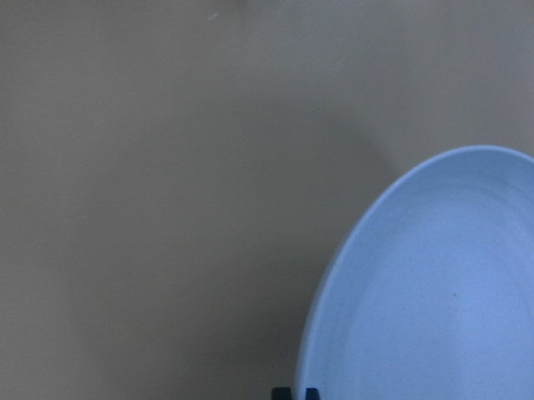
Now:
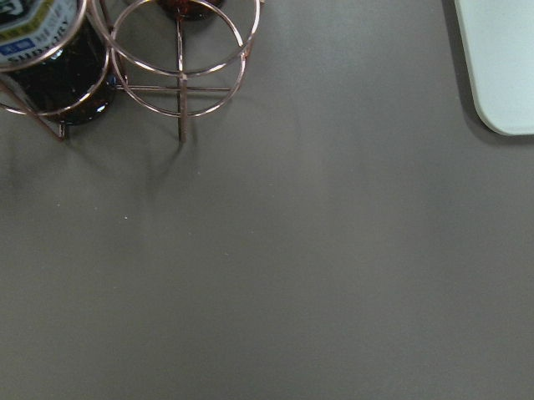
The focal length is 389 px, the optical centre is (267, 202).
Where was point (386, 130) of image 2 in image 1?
out of view
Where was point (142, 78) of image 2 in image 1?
out of view
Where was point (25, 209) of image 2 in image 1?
out of view
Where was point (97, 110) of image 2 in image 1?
out of view
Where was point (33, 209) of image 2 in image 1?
out of view
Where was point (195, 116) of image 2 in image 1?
out of view
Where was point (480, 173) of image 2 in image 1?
out of view
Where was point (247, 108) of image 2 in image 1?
out of view
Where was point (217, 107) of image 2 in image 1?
out of view
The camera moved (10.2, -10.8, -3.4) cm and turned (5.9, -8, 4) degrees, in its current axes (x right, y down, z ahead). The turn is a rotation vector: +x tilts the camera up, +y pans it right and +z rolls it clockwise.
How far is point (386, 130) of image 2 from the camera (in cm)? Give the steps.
In image 1: out of view, so can't triangulate
Estimated depth ≈ 35.1 cm
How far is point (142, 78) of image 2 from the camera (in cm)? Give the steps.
In image 1: out of view, so can't triangulate
Estimated depth ≈ 31.0 cm
